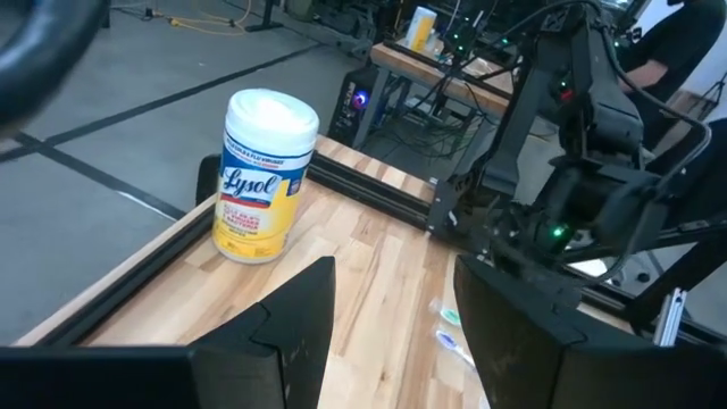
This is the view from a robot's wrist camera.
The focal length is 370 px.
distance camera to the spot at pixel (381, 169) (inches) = 33.0
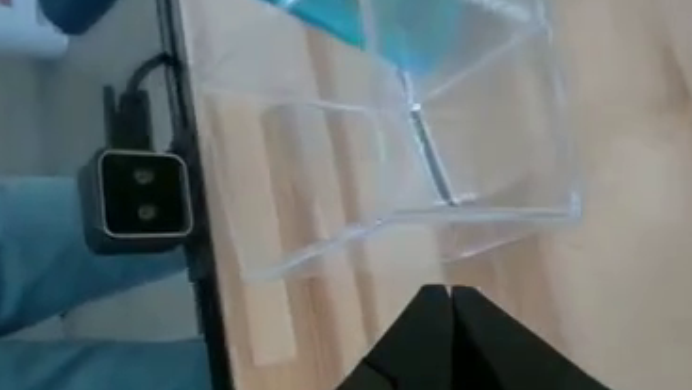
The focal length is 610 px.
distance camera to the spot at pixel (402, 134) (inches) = 8.7
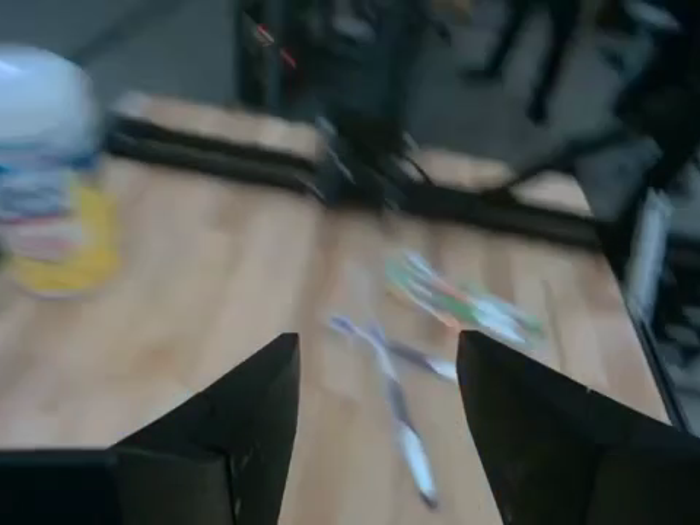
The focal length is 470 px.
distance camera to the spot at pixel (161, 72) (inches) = 106.0
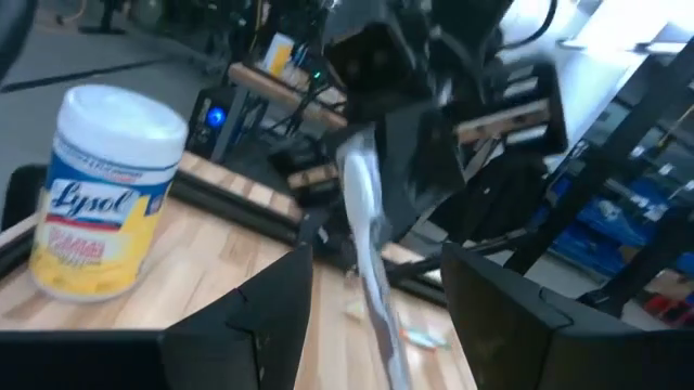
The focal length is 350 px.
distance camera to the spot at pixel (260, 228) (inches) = 25.3
